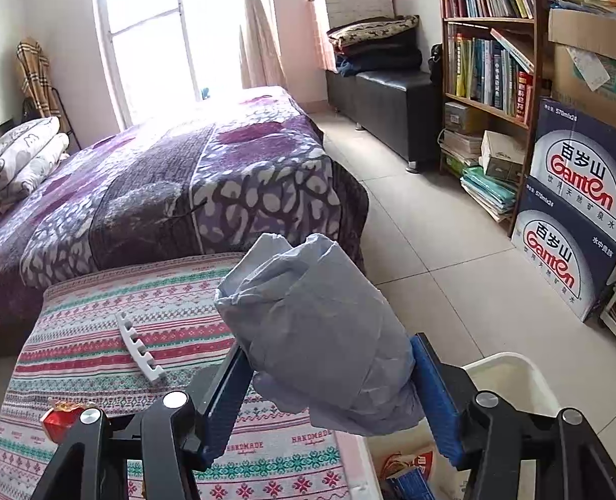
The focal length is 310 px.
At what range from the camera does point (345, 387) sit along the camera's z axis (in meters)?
0.10

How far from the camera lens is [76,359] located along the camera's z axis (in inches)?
14.57

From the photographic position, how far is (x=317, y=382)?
0.10m

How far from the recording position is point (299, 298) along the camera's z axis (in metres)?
0.10

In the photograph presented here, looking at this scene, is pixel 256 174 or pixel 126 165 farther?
pixel 126 165

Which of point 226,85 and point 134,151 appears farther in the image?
point 226,85

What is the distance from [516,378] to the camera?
28.7 centimetres

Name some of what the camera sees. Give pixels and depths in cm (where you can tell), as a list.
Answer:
- crumpled grey plastic bag (324,332): 9.5 cm
- bookshelf (489,37): 71.6 cm
- dark bench (384,102): 125.1 cm
- white bin (509,372): 29.1 cm
- white toothed plastic strip (138,345): 36.6 cm
- red wrapper (58,422)

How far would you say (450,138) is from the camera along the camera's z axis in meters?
1.05

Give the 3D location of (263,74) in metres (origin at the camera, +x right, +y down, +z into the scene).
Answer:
(-0.369, -1.371, 2.129)

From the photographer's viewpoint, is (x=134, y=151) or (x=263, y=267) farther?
(x=134, y=151)

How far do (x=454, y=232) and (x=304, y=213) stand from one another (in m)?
0.58

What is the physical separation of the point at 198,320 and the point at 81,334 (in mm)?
236

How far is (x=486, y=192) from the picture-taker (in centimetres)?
85.5

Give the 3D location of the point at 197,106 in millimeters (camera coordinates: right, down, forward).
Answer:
(-643, -819, 1557)

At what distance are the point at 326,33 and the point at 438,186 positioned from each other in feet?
4.57

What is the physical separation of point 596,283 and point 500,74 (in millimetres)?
692

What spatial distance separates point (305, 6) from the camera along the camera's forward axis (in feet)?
6.11
